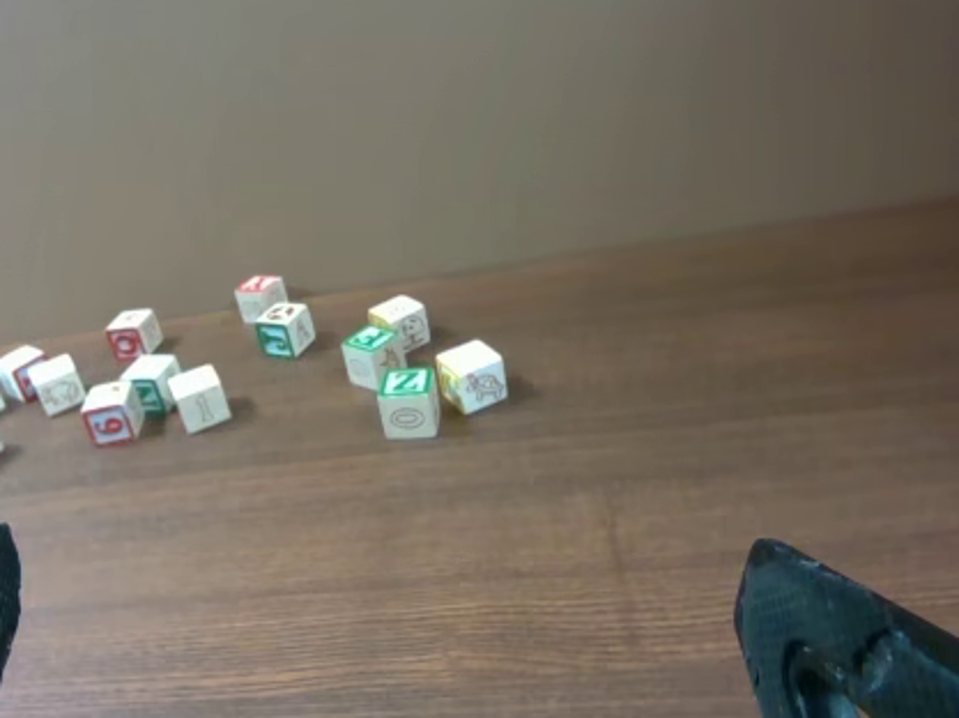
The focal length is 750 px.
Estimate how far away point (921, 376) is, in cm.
39.4
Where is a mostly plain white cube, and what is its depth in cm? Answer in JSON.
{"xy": [198, 394], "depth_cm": 47.7}
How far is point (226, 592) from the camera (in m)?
0.35
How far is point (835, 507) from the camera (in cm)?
32.8
